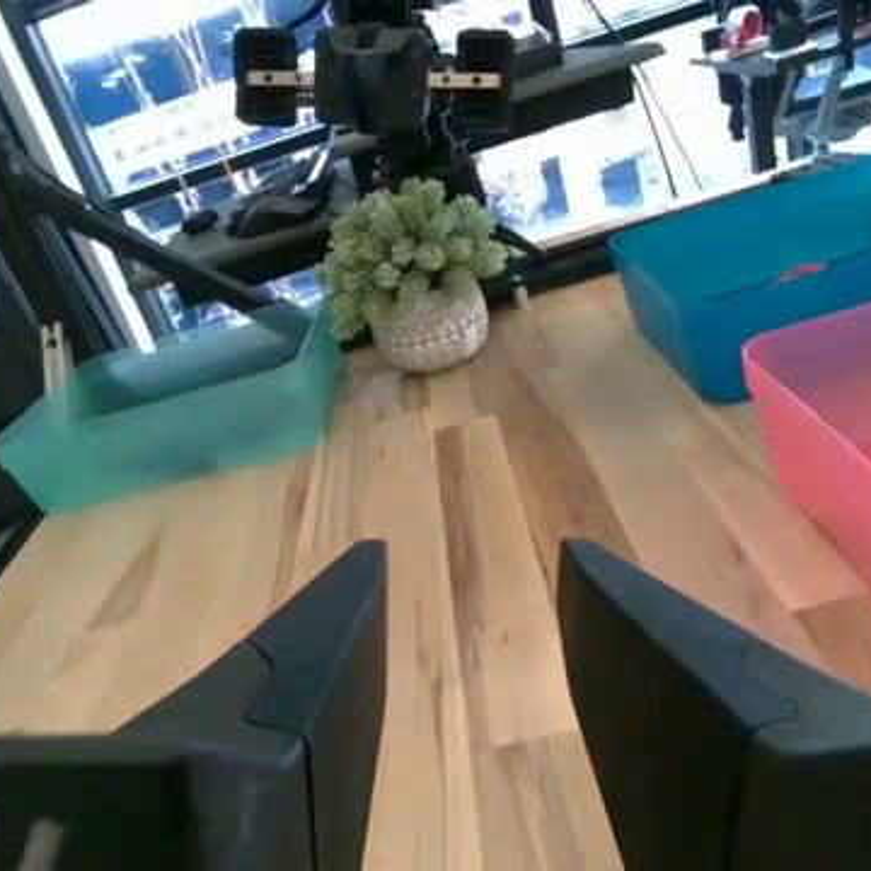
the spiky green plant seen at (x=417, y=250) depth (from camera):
57 cm.
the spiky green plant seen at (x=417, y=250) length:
14 cm.
